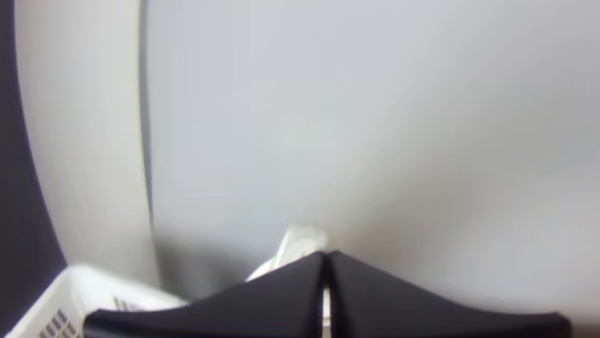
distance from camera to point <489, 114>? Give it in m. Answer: Depth: 0.544 m.
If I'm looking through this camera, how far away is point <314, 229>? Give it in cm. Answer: Roughly 76.4 cm.
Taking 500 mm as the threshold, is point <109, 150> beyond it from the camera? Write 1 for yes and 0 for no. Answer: 1
